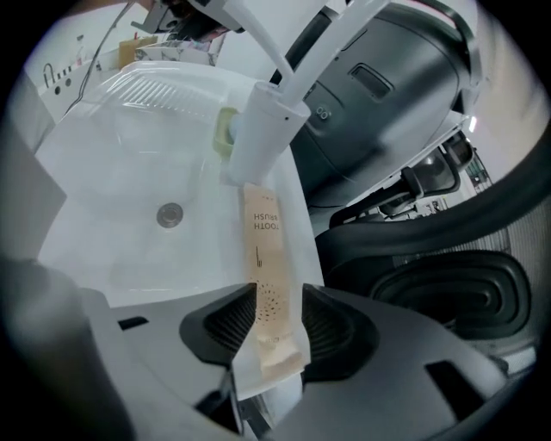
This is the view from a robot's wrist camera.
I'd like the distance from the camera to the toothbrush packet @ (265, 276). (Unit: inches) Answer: about 4.9 inches
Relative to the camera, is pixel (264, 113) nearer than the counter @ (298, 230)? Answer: yes
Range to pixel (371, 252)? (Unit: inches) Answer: about 5.9 inches
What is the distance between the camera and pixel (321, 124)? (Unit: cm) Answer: about 32.7 centimeters
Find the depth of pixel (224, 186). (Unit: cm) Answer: about 15.8 centimeters
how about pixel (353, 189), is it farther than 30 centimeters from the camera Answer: yes
